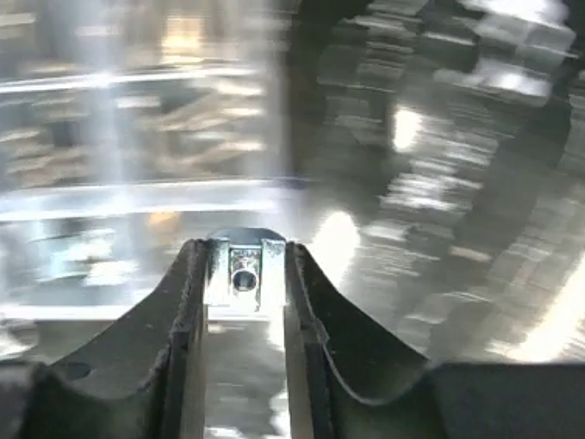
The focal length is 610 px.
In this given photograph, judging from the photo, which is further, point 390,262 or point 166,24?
point 390,262

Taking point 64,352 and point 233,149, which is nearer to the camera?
point 233,149

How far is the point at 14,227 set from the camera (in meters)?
0.286

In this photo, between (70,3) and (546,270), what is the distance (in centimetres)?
23.4

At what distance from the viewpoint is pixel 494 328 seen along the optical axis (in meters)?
0.279

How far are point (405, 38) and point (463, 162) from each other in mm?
57

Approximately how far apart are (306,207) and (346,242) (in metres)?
0.024

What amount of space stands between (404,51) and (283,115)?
0.056m

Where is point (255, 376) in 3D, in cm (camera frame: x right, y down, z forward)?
(-1.9, 7.6, 30.1)

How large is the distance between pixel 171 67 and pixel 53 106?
0.060 metres

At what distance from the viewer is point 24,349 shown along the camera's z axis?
12.29 inches

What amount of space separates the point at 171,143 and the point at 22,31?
0.083 meters

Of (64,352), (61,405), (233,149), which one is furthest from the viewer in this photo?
(64,352)

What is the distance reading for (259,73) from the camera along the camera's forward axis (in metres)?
0.253

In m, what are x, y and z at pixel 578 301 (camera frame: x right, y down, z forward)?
(0.122, 0.035, 0.271)

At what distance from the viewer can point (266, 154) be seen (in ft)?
0.867

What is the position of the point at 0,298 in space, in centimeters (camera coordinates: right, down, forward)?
(-14.7, 4.0, 30.1)

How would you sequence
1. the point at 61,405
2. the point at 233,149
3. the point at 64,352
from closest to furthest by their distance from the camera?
the point at 61,405 < the point at 233,149 < the point at 64,352

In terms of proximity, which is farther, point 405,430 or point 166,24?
point 166,24

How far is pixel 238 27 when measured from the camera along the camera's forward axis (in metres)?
0.242

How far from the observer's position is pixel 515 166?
0.255 meters

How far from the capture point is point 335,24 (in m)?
0.244

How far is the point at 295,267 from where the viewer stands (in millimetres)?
124
